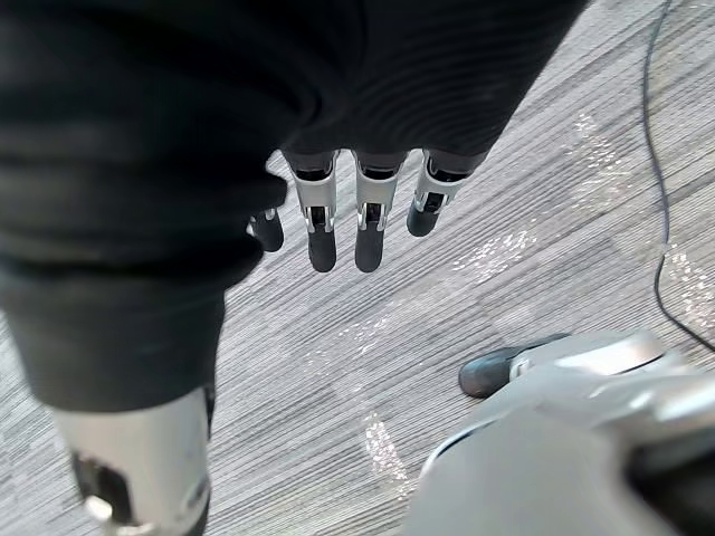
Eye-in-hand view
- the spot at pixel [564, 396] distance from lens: 0.181 meters
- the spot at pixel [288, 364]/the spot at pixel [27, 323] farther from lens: The spot at pixel [288, 364]
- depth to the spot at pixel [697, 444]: 0.113 meters
